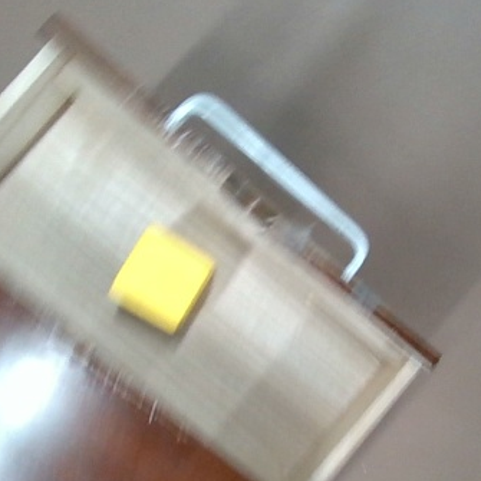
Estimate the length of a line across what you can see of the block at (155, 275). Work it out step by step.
Actual size ~ 5.3 cm
Edge pixels: (127, 258), (197, 301)
Size in pixels = sqrt((197 - 127)**2 + (301 - 258)**2) = 82 px
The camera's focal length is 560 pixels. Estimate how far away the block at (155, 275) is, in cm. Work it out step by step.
Depth = focal length * actual size / size in pixels = 560 * 5.3 / 82 = 36.2 cm
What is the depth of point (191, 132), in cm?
52.4
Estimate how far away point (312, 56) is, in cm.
52.9
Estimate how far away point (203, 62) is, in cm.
51.9
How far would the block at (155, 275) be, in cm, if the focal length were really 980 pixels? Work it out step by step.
Depth = focal length * actual size / size in pixels = 980 * 5.3 / 82 = 63.3 cm
